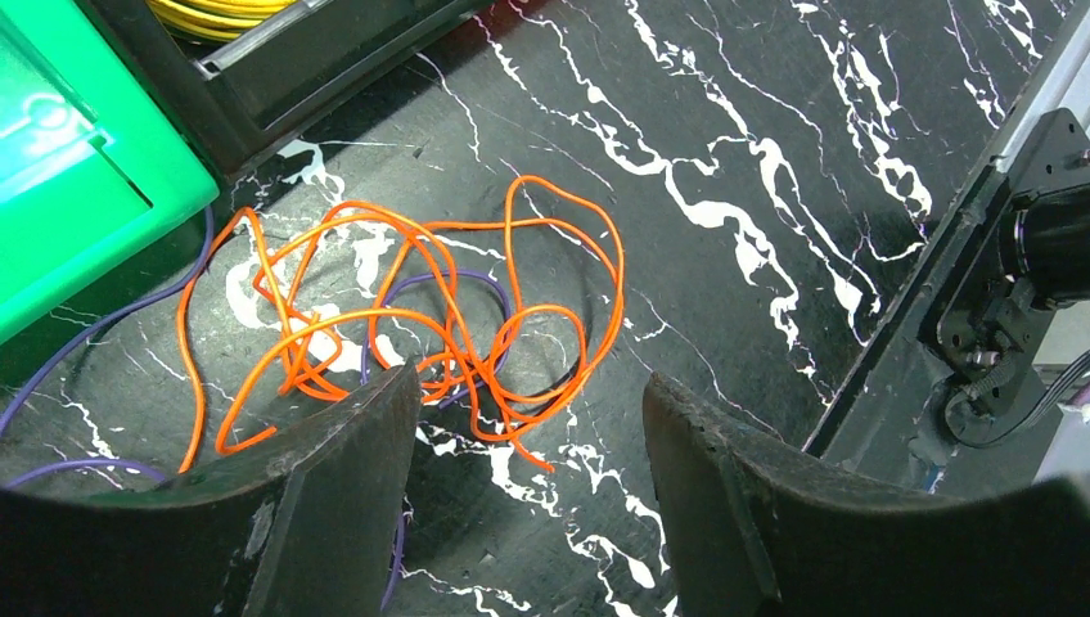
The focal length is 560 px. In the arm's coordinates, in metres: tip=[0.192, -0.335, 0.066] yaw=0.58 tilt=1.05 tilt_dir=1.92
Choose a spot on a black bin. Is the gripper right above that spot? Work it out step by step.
Black bin: pixel (321, 66)
Where the gripper would land: (478, 381)
Offset right in the picture ~ -0.056 m
Offset up in the picture ~ 0.084 m
Picture right, in the arm's axes = (cos(yaw), sin(yaw)) = (cos(0.58), sin(0.58)) = (0.836, 0.548)
Picture up, in the arm's axes = (-sin(yaw), cos(yaw)) = (-0.548, 0.836)
Move = offset right * picture right + offset up * picture up = -0.056 * (0.836, 0.548) + 0.084 * (-0.548, 0.836) = (-0.093, 0.040) m
New position = tip + move = (0.192, -0.335) + (-0.093, 0.040) = (0.099, -0.295) m
Length of the move = sqrt((-0.093)**2 + 0.040**2) = 0.101 m
Lined up (within 0.02 m)? 0.101 >= 0.02, so no
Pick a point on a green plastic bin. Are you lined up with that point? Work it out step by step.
Green plastic bin: pixel (76, 169)
Where the gripper would land: (478, 381)
Offset right in the picture ~ -0.105 m
Offset up in the picture ~ 0.045 m
Picture right, in the arm's axes = (cos(yaw), sin(yaw)) = (cos(0.58), sin(0.58)) = (0.836, 0.548)
Picture up, in the arm's axes = (-sin(yaw), cos(yaw)) = (-0.548, 0.836)
Move = offset right * picture right + offset up * picture up = -0.105 * (0.836, 0.548) + 0.045 * (-0.548, 0.836) = (-0.112, -0.020) m
New position = tip + move = (0.192, -0.335) + (-0.112, -0.020) = (0.080, -0.355) m
Length of the move = sqrt((-0.112)**2 + (-0.020)**2) = 0.114 m
Lined up (within 0.02 m)? 0.114 >= 0.02, so no
